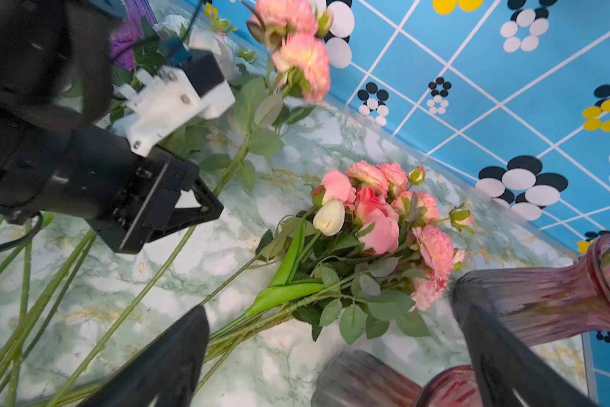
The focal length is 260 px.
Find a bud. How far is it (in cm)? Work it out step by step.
Position in the image: (329, 218)
Endpoints: (320, 231), (342, 203)
Span in the image = √((342 − 320)² + (231 − 203)²) = 36 px
Actual span ≈ 4.5 cm
Distance = focal length × actual span ÷ span in the image = 260 × 4.5 ÷ 36 = 32.5 cm
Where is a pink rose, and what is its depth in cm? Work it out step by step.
Position in the image: (360, 172)
Endpoints: (352, 165), (388, 188)
Span in the image = √((388 − 352)² + (188 − 165)²) = 43 px
Actual span ≈ 6.7 cm
Distance = focal length × actual span ÷ span in the image = 260 × 6.7 ÷ 43 = 40.5 cm
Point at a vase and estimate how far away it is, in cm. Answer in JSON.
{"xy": [549, 305], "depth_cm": 29.7}
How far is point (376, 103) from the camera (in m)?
0.56
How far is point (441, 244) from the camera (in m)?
0.34
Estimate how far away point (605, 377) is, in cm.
47.0
